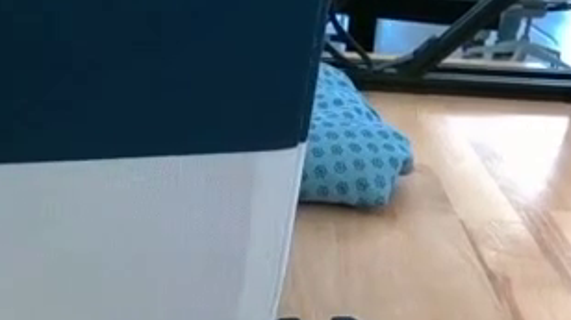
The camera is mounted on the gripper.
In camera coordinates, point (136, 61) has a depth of 149 millimeters.
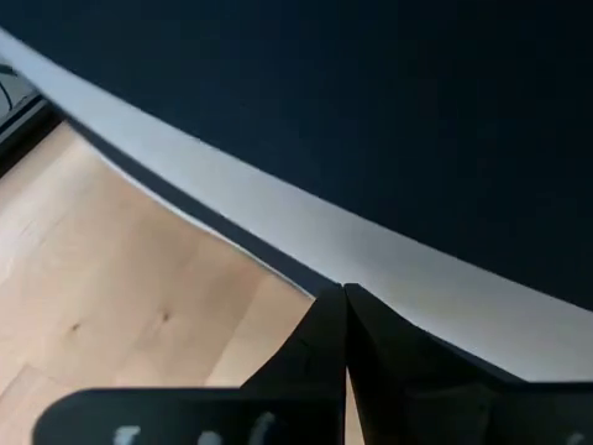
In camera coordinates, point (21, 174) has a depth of 294 millimeters.
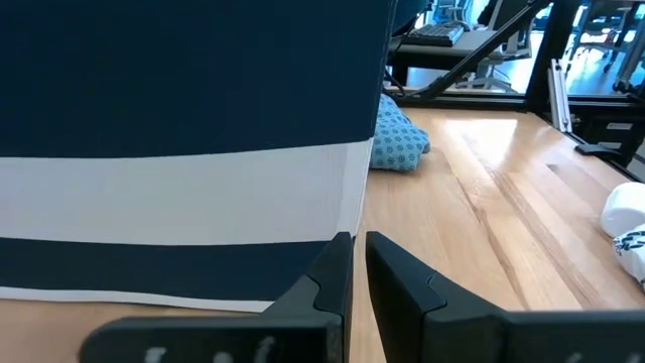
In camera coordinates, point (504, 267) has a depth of 301 millimeters.
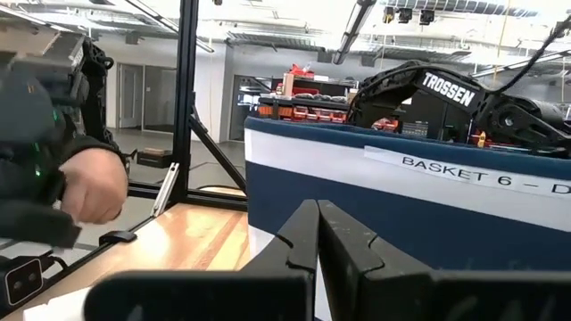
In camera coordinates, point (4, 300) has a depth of 337 millimeters.
